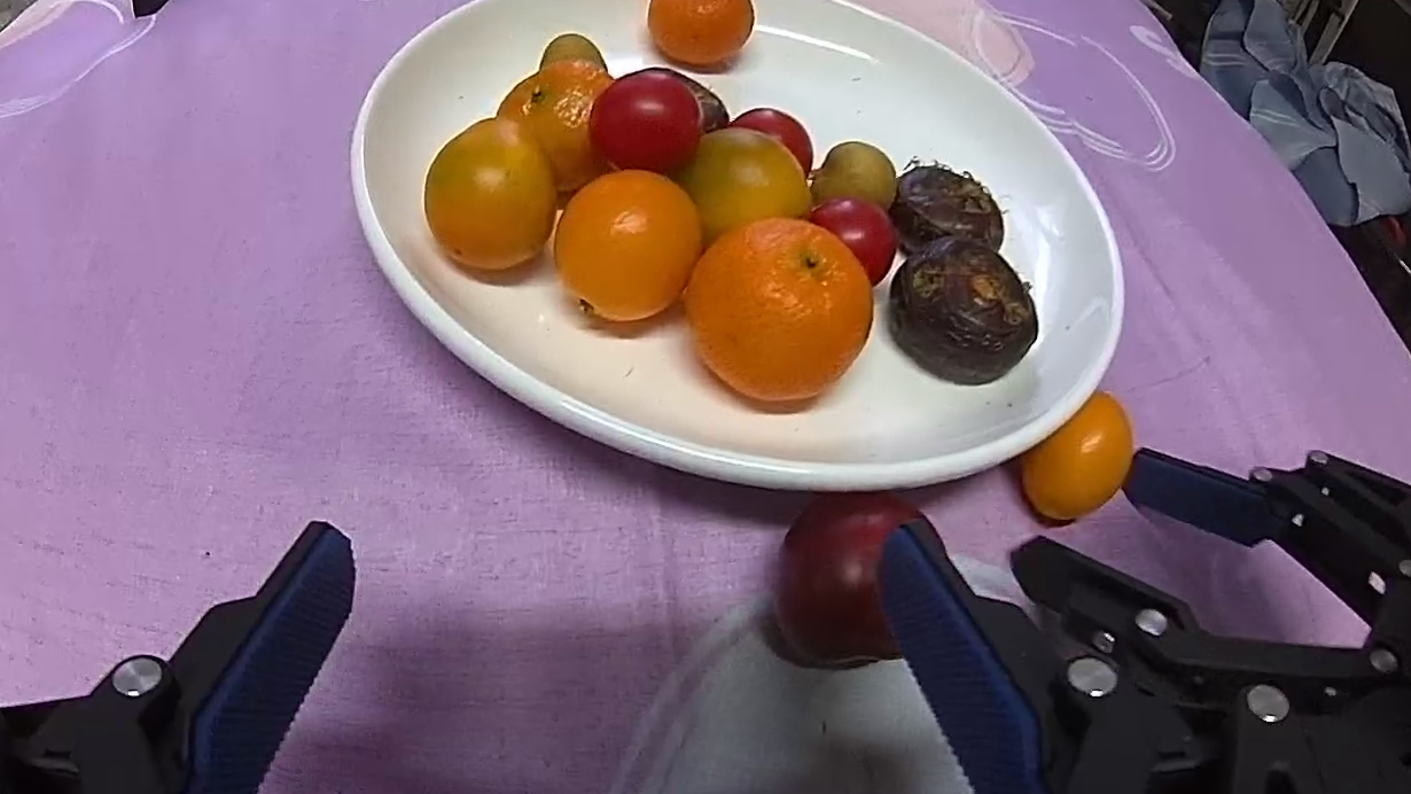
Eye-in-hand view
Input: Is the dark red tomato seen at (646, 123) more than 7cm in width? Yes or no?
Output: No.
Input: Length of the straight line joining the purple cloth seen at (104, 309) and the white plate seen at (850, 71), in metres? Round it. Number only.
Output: 0.31
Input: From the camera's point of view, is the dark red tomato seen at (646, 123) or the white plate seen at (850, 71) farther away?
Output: white plate
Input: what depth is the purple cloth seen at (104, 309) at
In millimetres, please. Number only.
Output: 184
